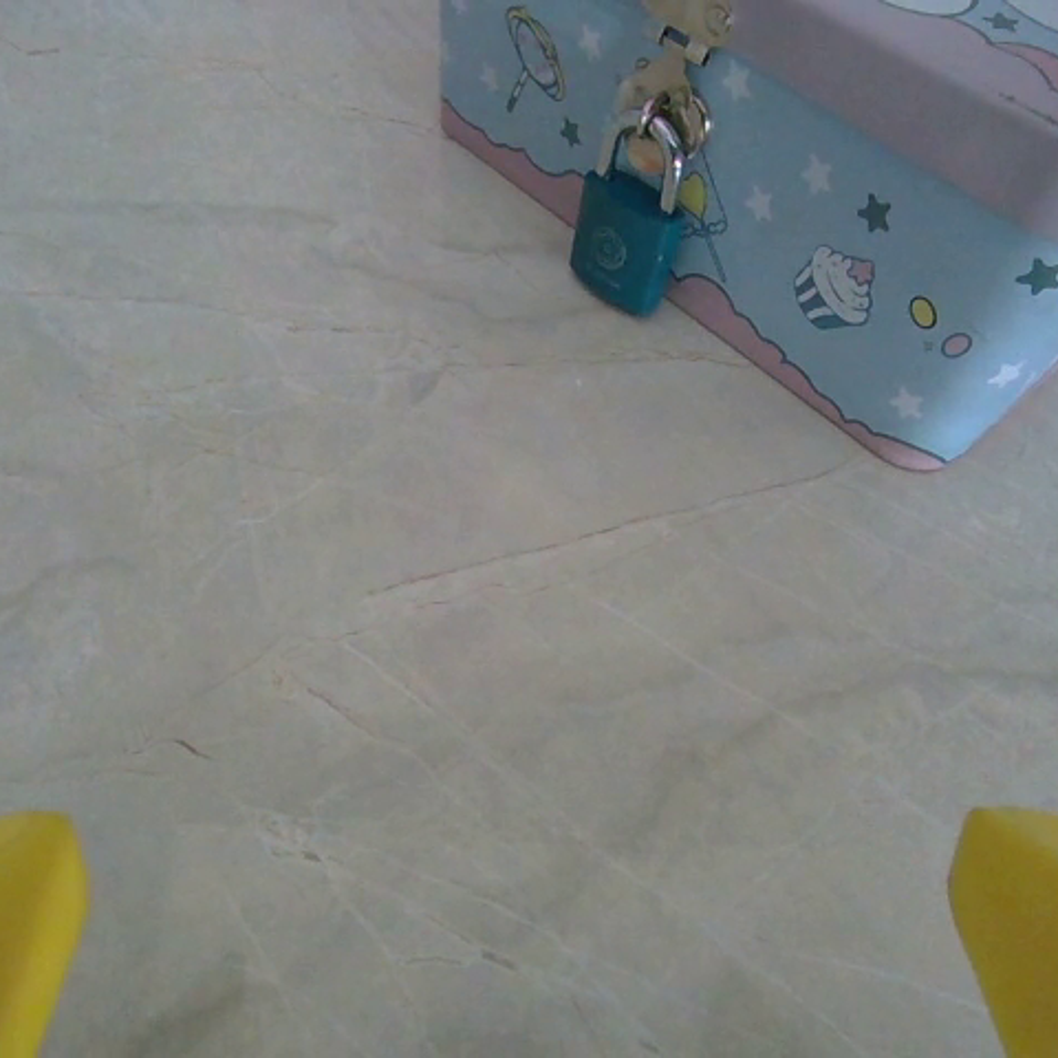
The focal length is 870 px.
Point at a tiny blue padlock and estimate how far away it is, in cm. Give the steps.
Position in the image: (627, 221)
Opposite edges: (614, 306), (652, 108)
Size in the image = sqrt((652 - 614)**2 + (306 - 108)**2) = 202 px
Real size ~ 4.3 cm
Distance from the camera = focal length * real size / size in the image = 870 * 4.3 / 202 = 18.5 cm
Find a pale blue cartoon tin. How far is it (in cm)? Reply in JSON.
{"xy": [931, 192], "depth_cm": 14.3}
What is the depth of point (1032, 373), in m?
0.166
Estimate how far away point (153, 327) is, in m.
0.195
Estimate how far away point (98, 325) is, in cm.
19.5
